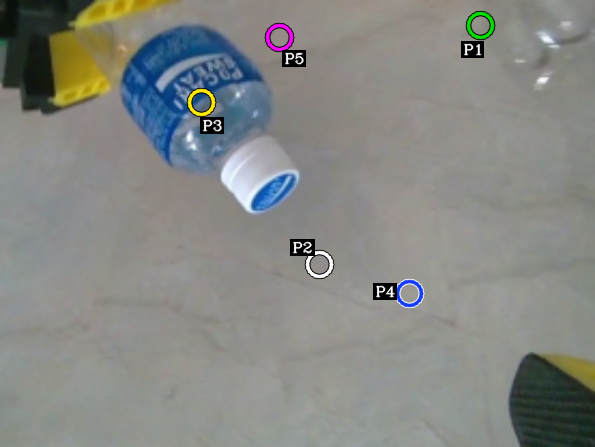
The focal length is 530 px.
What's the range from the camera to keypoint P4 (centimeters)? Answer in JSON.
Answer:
{"result_cm": 27.1}
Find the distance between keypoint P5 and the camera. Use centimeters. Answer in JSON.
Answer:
{"result_cm": 37.3}
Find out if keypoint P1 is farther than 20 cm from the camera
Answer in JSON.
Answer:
{"result": true}
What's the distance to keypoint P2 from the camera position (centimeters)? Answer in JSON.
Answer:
{"result_cm": 29.7}
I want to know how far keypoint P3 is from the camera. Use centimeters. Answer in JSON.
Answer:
{"result_cm": 22.3}
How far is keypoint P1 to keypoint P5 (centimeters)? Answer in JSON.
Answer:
{"result_cm": 13.5}
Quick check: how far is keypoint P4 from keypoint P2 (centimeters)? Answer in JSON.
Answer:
{"result_cm": 5.2}
